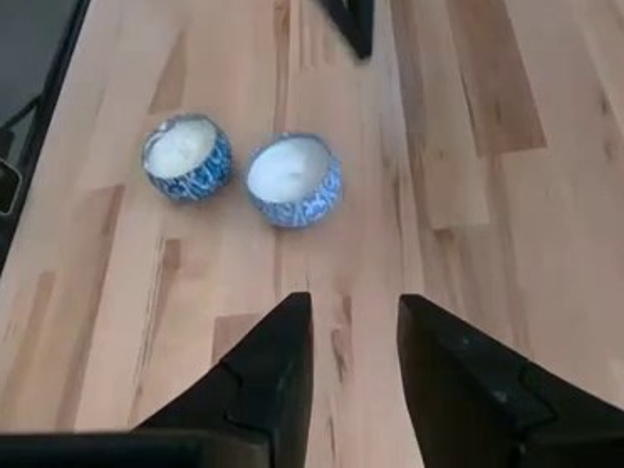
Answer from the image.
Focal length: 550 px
how far between the surface at (582,212) and the surface at (190,391)
Answer in cm. Roughly is fine. Answer: 31 cm
For the surface at (604,270) and the surface at (586,17), which is farther from the camera? Answer: the surface at (586,17)
Measured from the camera, is the surface at (190,391) farther than the surface at (76,413)? Answer: no
How far apart, point to point, are the surface at (551,287) and the surface at (604,270)? Answer in cm. Roughly is fine. Answer: 3 cm
Can you tell how far the surface at (551,287) is from the camera? Answer in cm. Roughly is fine. Answer: 30 cm
camera to the surface at (582,212) distance pls
Answer in cm. Roughly is fine. Answer: 32 cm
How far do you reckon the surface at (586,17) is from the surface at (76,413)? Answer in cm. Roughly is fine. Answer: 44 cm
